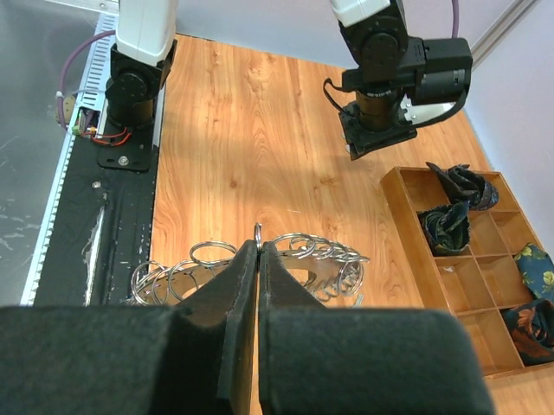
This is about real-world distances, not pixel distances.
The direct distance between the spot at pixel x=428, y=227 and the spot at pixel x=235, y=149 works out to 34 cm.
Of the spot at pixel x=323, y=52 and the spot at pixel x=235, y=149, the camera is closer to the spot at pixel x=235, y=149.
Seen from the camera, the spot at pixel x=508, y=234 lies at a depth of 64 cm.
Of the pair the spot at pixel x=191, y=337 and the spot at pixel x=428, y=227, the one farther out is the spot at pixel x=428, y=227.
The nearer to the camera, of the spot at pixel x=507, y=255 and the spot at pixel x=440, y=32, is the spot at pixel x=507, y=255.
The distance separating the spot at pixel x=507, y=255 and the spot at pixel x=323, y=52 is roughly 58 cm.
